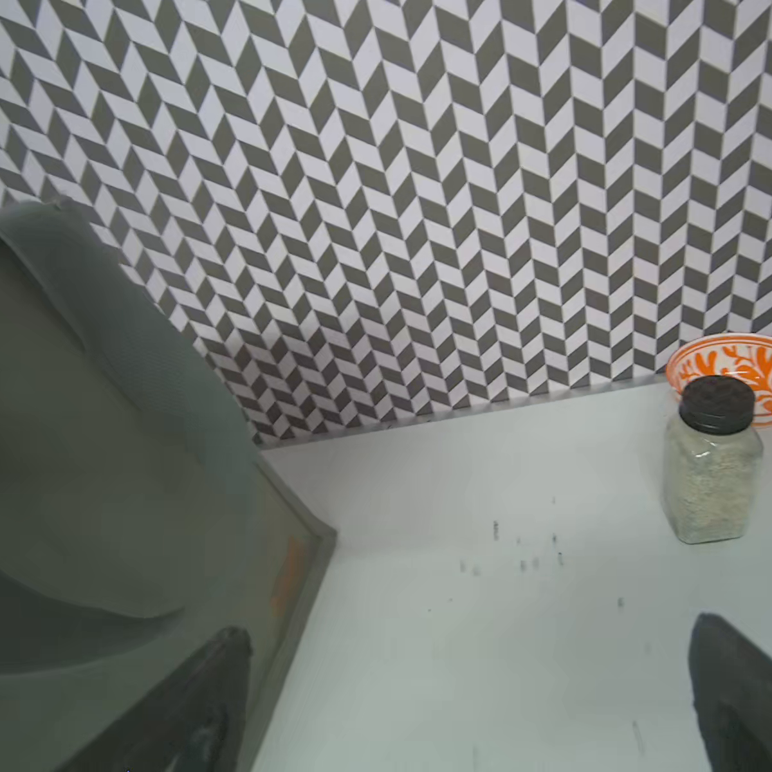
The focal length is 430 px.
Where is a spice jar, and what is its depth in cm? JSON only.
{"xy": [713, 446], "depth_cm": 28.0}
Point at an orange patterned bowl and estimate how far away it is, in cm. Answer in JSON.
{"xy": [765, 360], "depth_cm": 41.2}
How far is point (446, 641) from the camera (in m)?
0.327
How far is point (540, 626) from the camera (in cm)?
31.9
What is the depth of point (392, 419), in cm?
57.9
